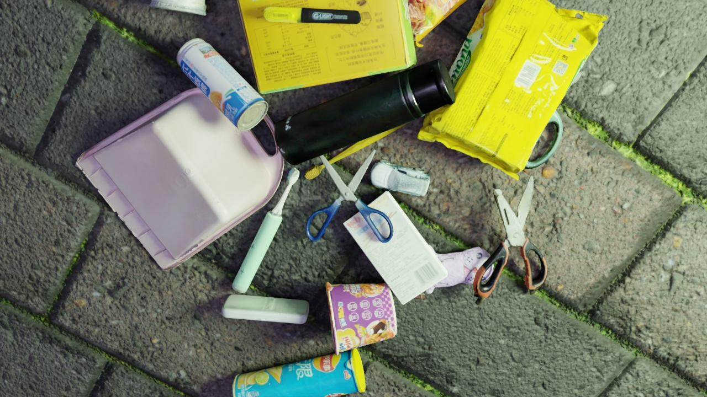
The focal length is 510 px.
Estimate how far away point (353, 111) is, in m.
0.655
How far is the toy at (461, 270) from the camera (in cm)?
79.2
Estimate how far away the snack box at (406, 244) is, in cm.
77.1
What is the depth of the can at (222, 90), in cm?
68.9
